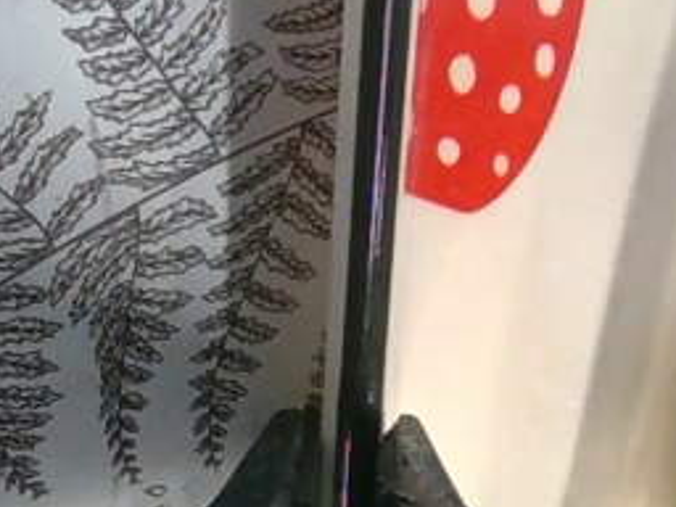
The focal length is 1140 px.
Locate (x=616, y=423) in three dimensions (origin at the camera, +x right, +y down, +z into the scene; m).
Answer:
(0.052, 0.032, 0.210)

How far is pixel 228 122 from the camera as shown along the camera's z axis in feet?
0.41

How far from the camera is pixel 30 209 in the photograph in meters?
0.11

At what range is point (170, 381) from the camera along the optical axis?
0.436 ft

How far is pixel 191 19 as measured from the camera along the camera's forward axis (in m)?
0.12

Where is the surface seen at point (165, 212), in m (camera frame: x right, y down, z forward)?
(-0.018, -0.004, 0.123)

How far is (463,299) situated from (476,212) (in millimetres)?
14

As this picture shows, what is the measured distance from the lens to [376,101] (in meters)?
0.13

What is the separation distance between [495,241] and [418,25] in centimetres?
4.0

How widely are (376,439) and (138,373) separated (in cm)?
3.0

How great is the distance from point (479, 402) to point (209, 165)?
69mm

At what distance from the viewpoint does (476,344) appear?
16.7 centimetres

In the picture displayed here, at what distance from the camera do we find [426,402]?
164 mm

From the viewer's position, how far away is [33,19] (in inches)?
4.09

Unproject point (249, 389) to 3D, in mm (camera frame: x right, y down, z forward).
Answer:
(-11, 17, 142)

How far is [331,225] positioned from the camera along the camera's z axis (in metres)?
0.14
